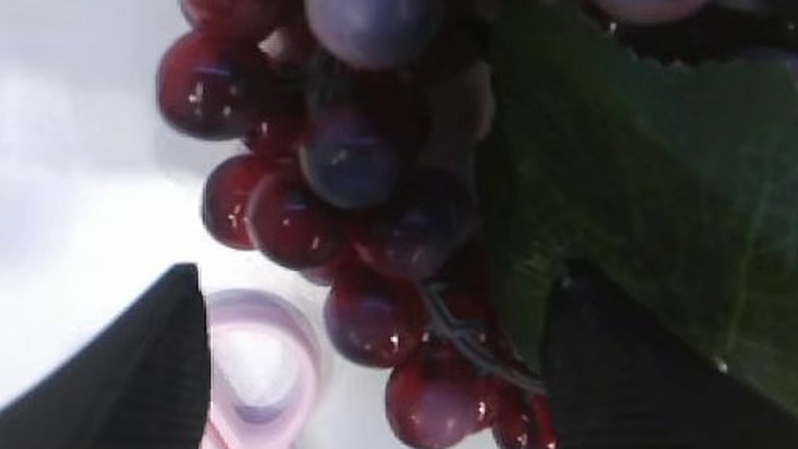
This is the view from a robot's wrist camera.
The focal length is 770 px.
How much space is there between your fingertips and the pink scissors at <252, 402> (m)? No need to be exact.
0.07 m
how much sideways and how much vertical for the gripper to target the green leaf at <677, 230>
(Unit: m) No need to be exact.
0.04 m right, then 0.02 m up
What is the depth value of the green leaf at <677, 230> (m)? No need to be exact.
0.11 m
